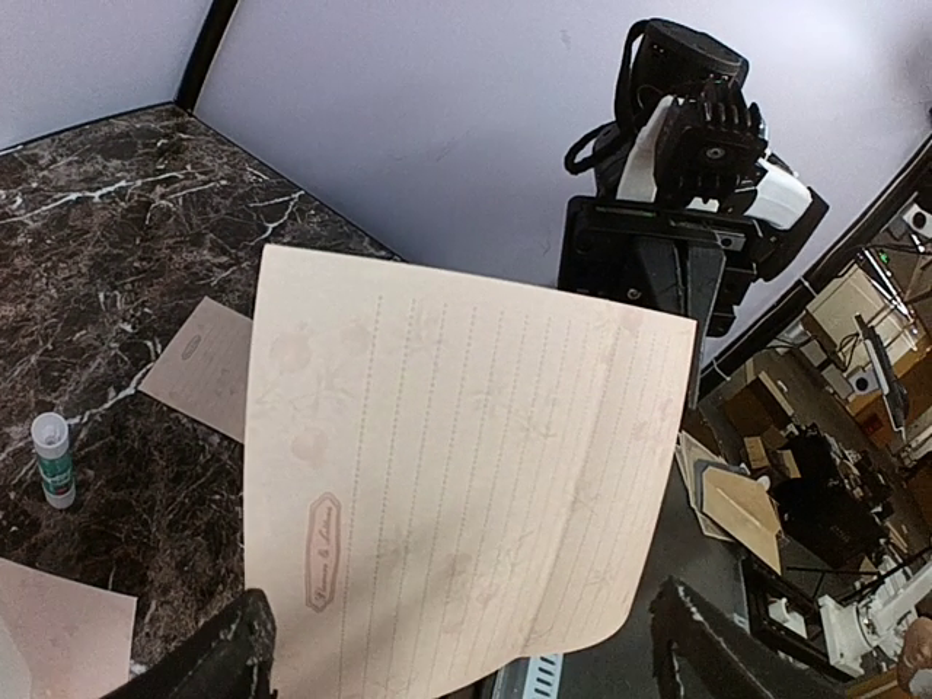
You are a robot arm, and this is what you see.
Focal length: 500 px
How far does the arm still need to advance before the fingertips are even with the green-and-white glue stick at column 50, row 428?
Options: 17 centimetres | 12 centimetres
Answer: 12 centimetres
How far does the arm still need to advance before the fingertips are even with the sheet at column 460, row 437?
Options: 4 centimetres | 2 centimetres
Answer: 4 centimetres
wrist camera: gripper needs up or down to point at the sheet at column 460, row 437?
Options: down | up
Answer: up
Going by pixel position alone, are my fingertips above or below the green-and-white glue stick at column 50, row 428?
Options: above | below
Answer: below
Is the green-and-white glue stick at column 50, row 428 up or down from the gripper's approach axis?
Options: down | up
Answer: down
